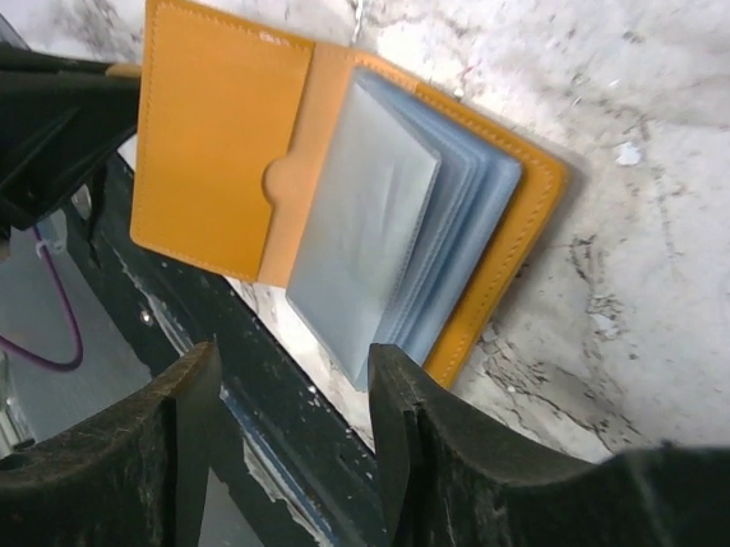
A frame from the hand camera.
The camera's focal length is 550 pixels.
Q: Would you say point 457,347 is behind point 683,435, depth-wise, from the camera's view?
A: Yep
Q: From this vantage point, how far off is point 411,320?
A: 0.181 m
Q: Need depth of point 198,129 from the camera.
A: 0.201 m
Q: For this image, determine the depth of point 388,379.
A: 0.115 m
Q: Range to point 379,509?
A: 0.239 m
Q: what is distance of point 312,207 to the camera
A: 0.209 m
